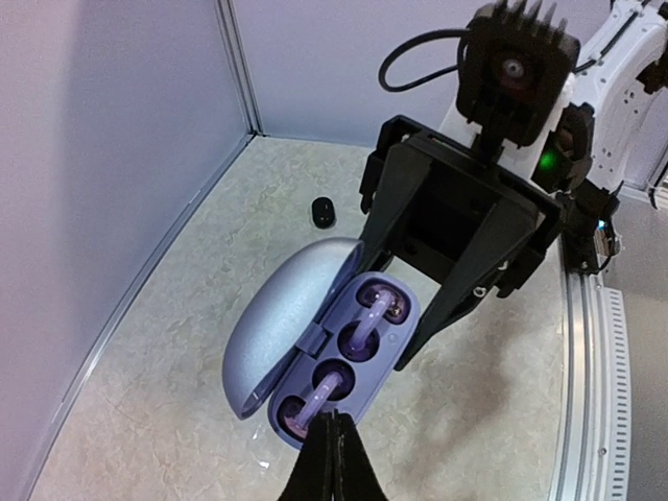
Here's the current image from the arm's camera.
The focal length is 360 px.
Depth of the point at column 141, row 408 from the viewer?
about 43.8 cm
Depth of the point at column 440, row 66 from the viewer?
about 62.8 cm
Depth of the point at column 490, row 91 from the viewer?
about 11.1 cm
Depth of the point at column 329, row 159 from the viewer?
about 76.1 cm
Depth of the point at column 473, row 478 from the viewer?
about 34.6 cm
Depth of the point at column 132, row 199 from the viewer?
about 57.1 cm
